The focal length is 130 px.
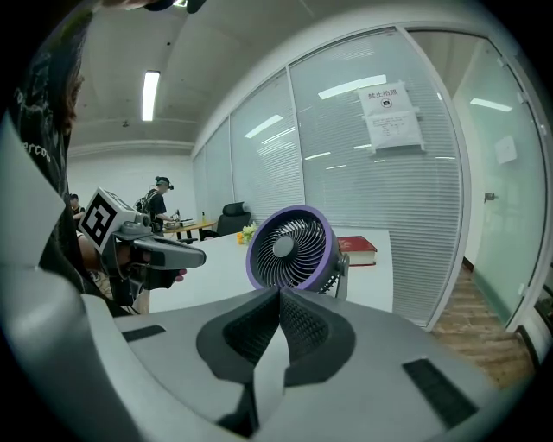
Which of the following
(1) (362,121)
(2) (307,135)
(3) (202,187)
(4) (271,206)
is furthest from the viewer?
(3) (202,187)

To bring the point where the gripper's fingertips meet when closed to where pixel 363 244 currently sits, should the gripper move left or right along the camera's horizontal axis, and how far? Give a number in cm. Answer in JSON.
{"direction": "right", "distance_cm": 28.5}

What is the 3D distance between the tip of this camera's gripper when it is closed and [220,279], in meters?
0.313

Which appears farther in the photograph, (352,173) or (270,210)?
(270,210)

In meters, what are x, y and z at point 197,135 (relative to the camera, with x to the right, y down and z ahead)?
(-1.961, -2.149, 2.533)

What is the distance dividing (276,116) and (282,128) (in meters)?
0.177

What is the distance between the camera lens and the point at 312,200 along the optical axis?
1005 mm

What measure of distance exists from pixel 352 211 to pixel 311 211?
0.774 m

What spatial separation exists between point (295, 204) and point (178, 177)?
3.440m

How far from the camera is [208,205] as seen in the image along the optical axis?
246.3cm

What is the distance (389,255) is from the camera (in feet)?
1.207

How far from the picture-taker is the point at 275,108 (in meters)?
1.056

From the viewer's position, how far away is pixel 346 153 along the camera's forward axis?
76.7 cm

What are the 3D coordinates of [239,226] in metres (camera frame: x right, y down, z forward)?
(-0.422, 0.037, 1.407)

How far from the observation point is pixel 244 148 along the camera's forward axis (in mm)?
1455

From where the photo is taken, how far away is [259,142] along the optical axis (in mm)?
1268

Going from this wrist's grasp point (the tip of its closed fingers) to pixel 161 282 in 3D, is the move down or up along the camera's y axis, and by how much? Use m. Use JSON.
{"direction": "down", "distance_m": 0.030}

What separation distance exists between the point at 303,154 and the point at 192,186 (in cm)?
331.9

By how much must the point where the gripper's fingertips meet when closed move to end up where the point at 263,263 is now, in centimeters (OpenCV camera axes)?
(-1.9, 1.6, 11.0)

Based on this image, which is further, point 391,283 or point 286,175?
point 286,175

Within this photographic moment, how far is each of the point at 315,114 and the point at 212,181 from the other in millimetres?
2031

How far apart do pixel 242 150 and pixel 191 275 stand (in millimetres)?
1559

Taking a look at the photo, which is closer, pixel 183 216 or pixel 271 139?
pixel 271 139

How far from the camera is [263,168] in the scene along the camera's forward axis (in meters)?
1.285

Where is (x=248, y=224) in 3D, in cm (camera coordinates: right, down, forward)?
(-36.3, 2.0, 157.7)

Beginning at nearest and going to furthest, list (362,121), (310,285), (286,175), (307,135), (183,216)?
(310,285) < (362,121) < (307,135) < (286,175) < (183,216)

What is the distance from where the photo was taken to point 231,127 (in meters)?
1.588
